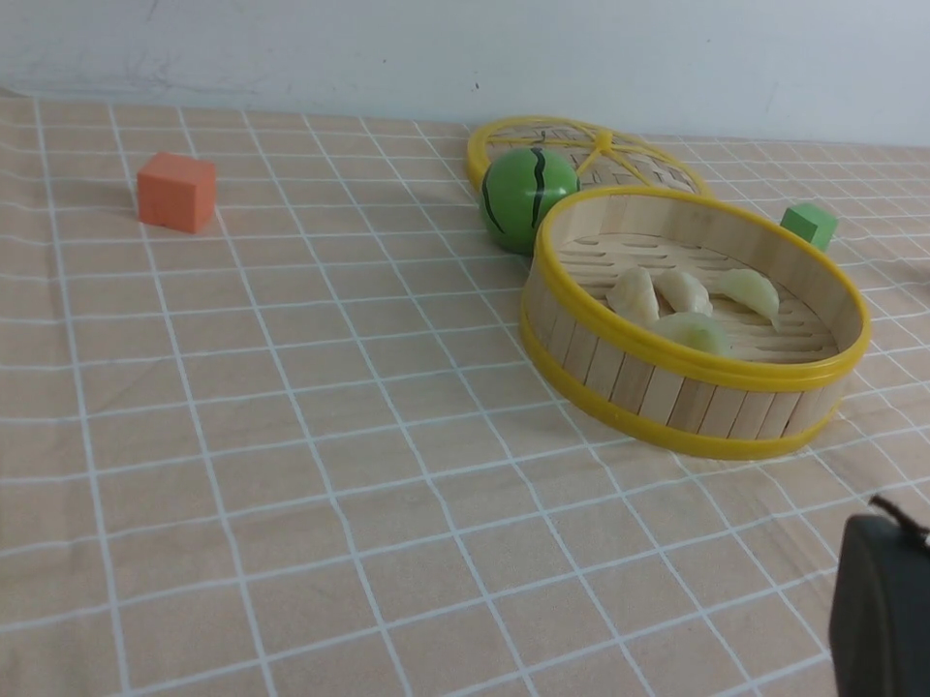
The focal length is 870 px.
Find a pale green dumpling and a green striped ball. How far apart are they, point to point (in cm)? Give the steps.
Pale green dumpling: pixel (687, 327), depth ≈ 53.7 cm
Green striped ball: pixel (532, 177), depth ≈ 62.1 cm
Gap across the image ≈ 14.8 cm
Depth gap = 62.1 − 53.7 = 8.4 cm
Distance = √(gap across the image² + depth gap²) = √(14.8² + 8.4²) = 17.0 cm
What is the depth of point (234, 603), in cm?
37.0
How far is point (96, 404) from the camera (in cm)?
44.0
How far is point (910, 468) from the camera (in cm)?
57.8
